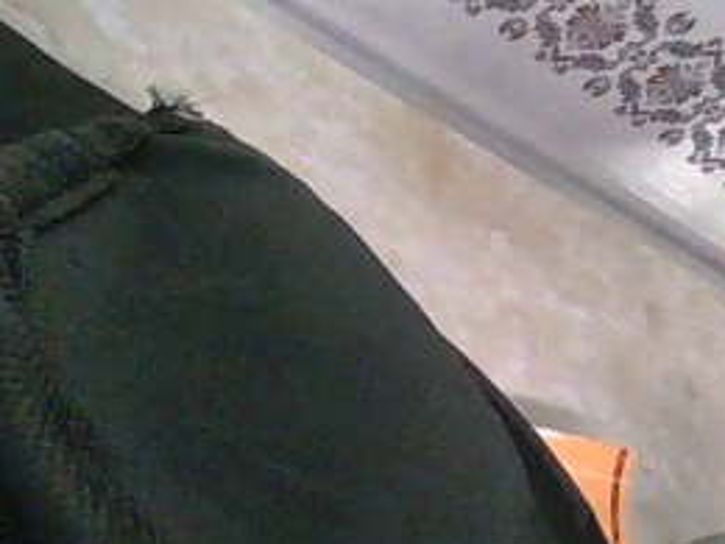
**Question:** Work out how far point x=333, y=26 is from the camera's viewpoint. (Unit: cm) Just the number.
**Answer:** 54.2

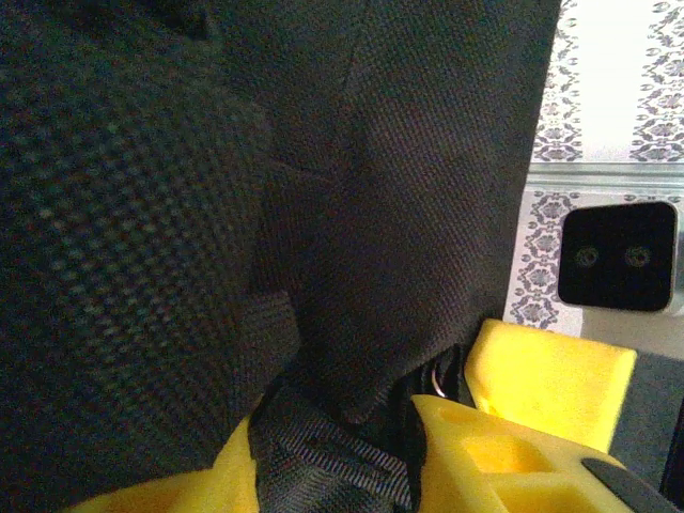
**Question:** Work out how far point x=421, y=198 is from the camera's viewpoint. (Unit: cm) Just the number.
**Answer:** 8.9

